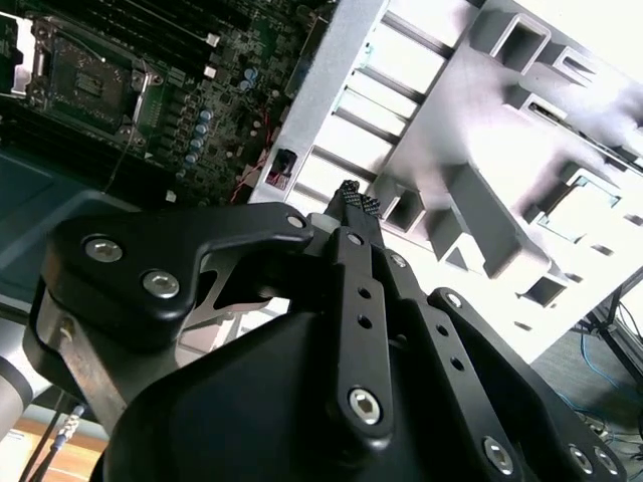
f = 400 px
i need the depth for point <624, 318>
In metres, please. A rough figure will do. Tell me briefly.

Point <624, 318> has a depth from the camera of 1.12m.

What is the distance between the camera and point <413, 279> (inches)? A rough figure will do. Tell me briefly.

Point <413, 279> is at a depth of 5in.

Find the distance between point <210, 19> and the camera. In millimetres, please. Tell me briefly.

Point <210, 19> appears at a camera distance of 284mm.

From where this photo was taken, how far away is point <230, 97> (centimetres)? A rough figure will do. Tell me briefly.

From the viewpoint of this photo, point <230, 97> is 31cm away.

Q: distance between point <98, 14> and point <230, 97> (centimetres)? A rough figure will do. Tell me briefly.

The straight-line distance between point <98, 14> and point <230, 97> is 11cm.

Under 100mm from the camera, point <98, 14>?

nope

